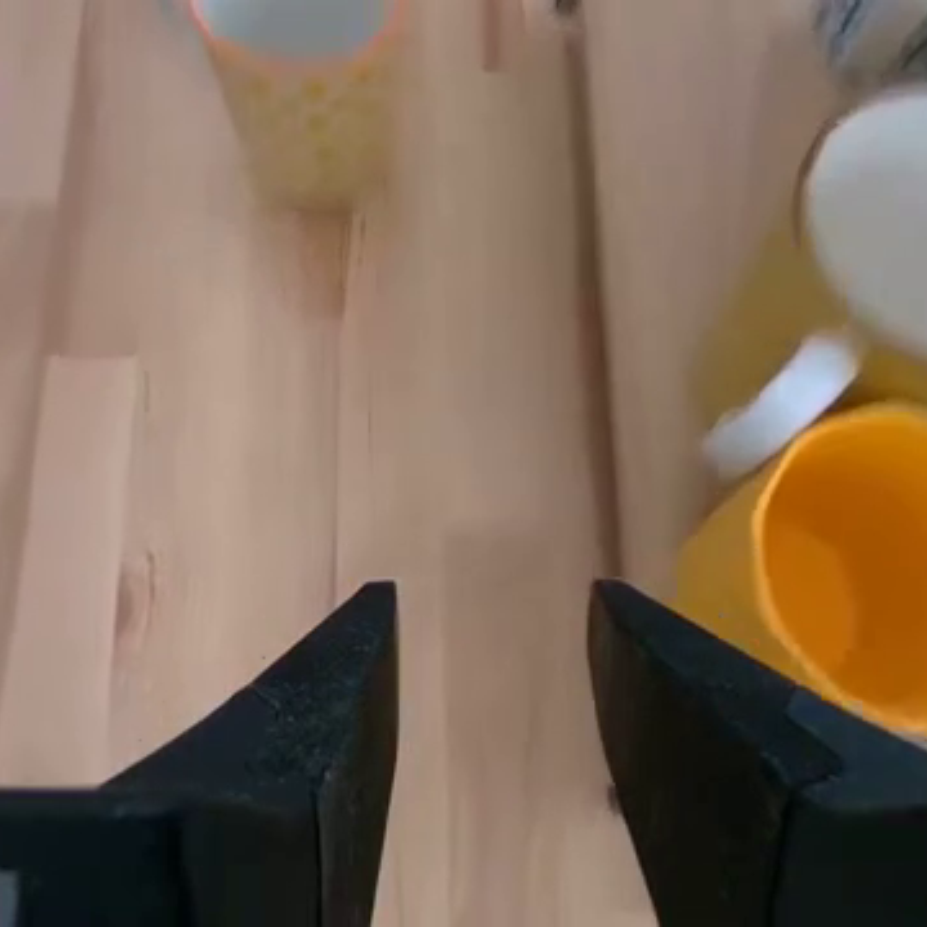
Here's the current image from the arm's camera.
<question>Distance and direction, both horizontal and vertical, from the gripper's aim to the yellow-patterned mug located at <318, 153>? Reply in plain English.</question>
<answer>Just 56 millimeters left and 57 millimeters up.</answer>
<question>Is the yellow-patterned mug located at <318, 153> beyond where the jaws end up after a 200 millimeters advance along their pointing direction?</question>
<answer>Yes</answer>
